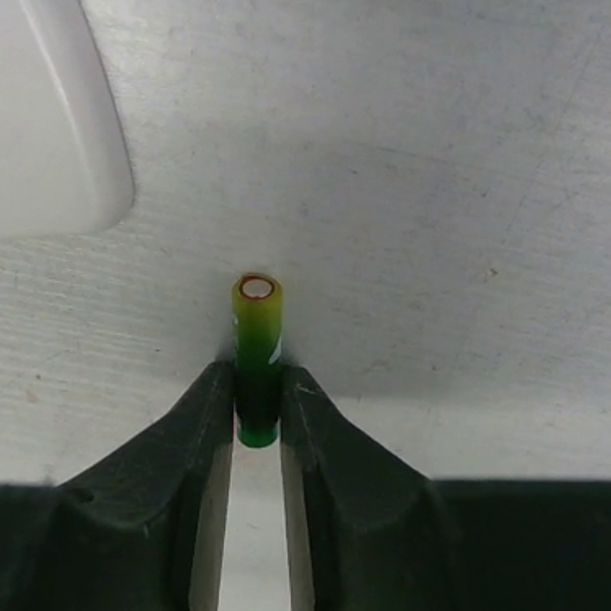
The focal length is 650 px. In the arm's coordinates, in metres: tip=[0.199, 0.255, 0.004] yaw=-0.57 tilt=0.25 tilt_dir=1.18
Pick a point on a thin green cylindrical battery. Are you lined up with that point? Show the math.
Thin green cylindrical battery: pixel (255, 294)
Going straight down, the gripper lands at: (255, 377)
Error right in the image ~ 0.000 m
Error up in the image ~ 0.025 m
Image right, in the arm's axes = (cos(yaw), sin(yaw)) = (cos(-0.57), sin(-0.57)) = (0.842, -0.540)
Image up, in the arm's axes = (-sin(yaw), cos(yaw)) = (0.540, 0.842)
Move = error right * image right + error up * image up = 0.000 * (0.842, -0.540) + 0.025 * (0.540, 0.842) = (0.014, 0.021) m
New position = tip + move = (0.199, 0.255) + (0.014, 0.021) = (0.213, 0.276) m
Length of the move = sqrt(0.014**2 + 0.021**2) = 0.025 m
Lined up (within 0.02 m)? 0.025 >= 0.02, so no
